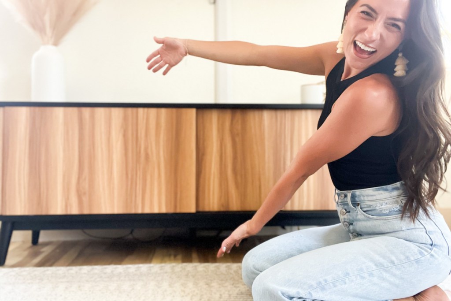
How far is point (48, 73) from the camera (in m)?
1.82
